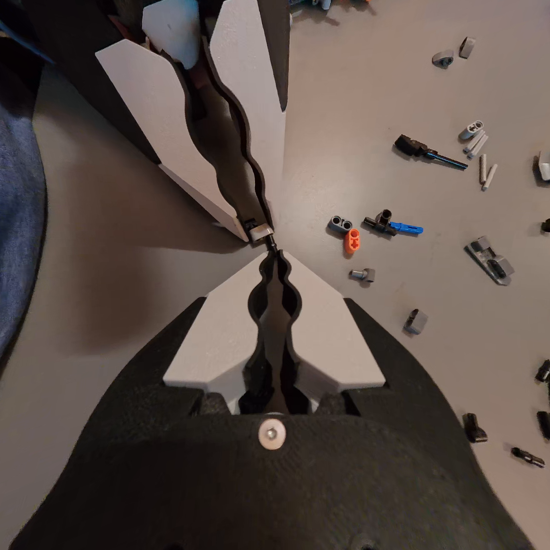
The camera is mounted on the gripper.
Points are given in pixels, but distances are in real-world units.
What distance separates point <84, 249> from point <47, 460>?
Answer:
118 mm
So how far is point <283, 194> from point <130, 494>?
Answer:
161 mm
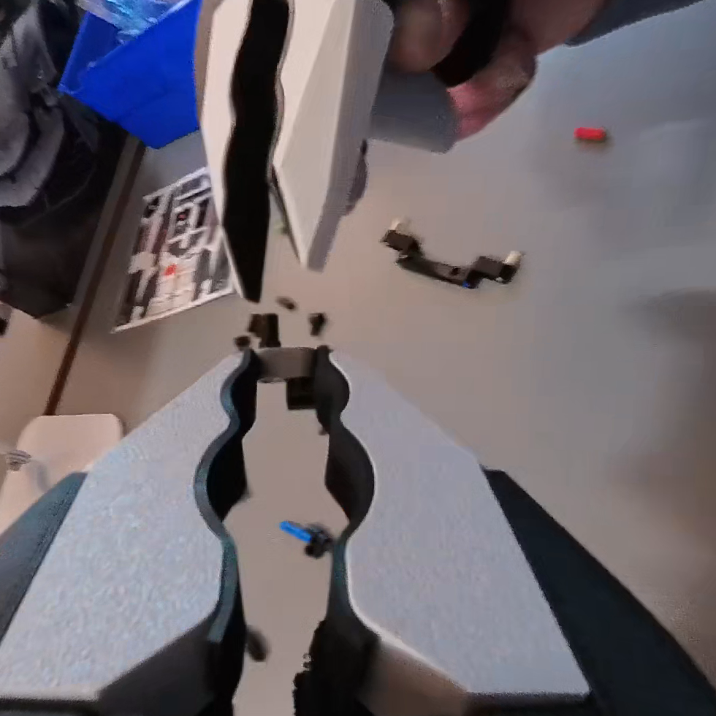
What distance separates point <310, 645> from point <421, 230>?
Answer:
243 mm
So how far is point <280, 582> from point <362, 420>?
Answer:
243 mm
